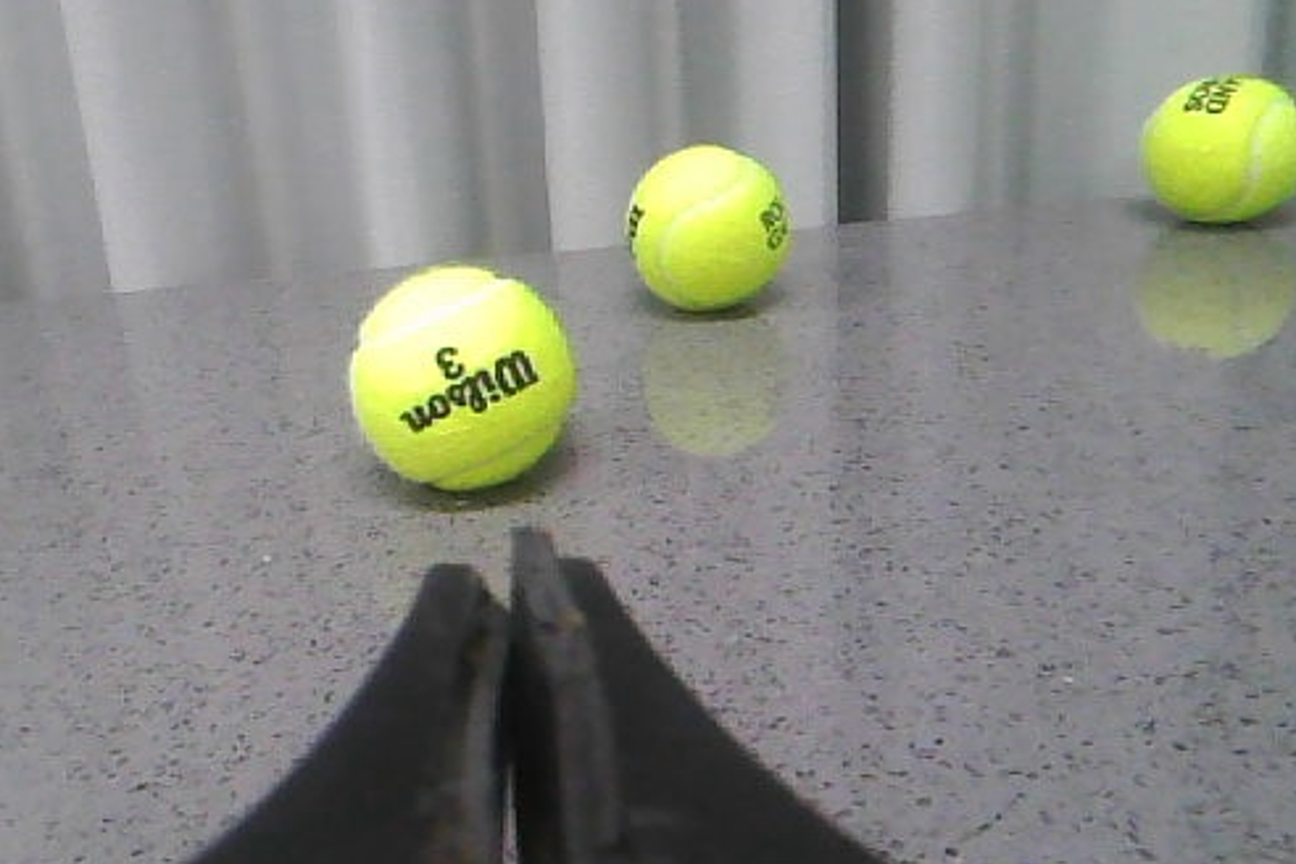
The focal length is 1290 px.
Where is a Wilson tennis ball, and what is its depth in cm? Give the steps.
Pixel: (1226, 146)
Edges: (1226, 77), (1226, 222)
Size in pixels = 222 - 77 = 145 px
True size ~ 6.4 cm
Distance = focal length * true size / size in pixels = 1290 * 6.4 / 145 = 56.9 cm
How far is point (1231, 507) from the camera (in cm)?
34.3
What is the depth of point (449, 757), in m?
0.083
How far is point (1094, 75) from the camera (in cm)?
66.8
